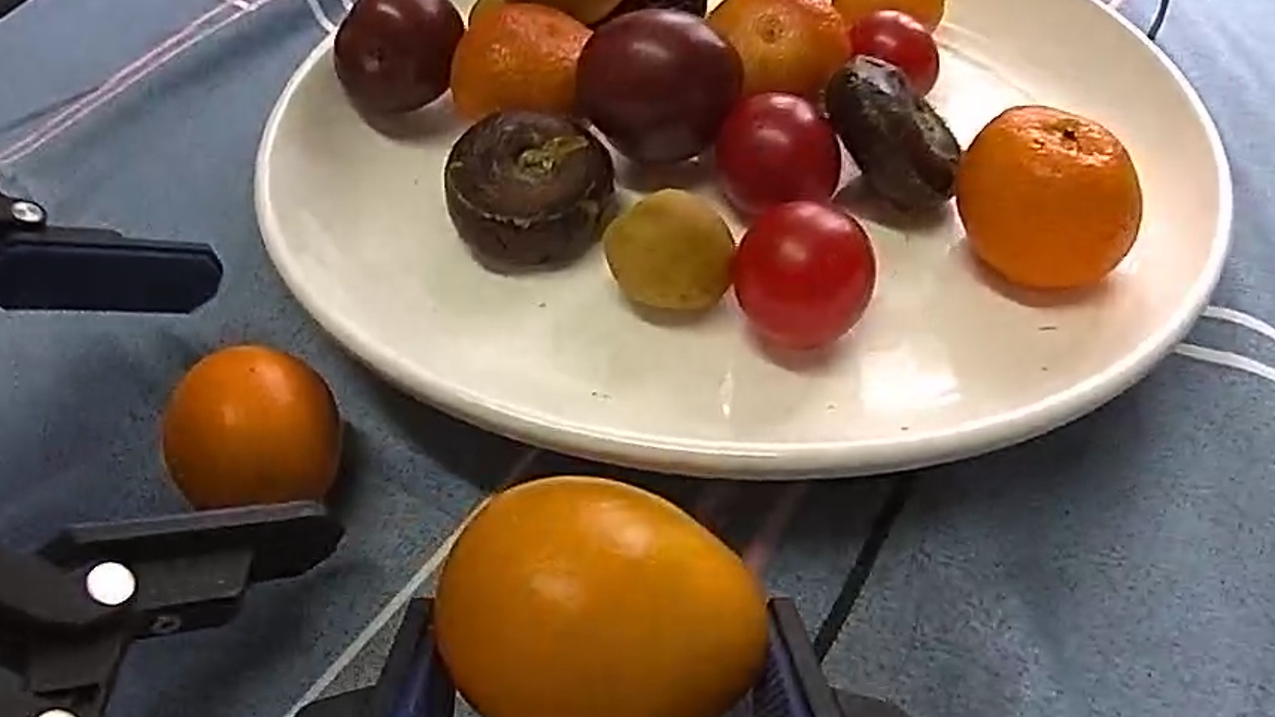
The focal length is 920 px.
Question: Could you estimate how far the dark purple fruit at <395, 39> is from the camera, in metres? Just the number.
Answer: 0.237

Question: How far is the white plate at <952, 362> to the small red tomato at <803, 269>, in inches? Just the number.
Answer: 1.6

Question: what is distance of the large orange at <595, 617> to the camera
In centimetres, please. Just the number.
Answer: 9.9

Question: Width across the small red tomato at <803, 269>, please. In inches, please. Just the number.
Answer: 1.1

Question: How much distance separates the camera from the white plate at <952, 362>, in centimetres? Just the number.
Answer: 18.9

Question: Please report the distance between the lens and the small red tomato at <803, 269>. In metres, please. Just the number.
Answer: 0.180

